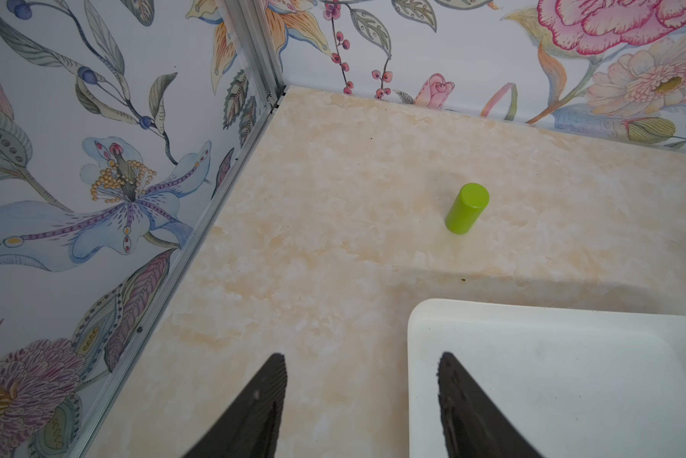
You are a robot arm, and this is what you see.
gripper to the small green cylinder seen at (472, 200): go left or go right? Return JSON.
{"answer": "right"}

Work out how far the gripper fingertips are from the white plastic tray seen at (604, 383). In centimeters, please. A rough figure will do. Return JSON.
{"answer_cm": 28}

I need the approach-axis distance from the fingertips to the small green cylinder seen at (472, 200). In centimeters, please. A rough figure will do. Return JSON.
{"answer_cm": 18}

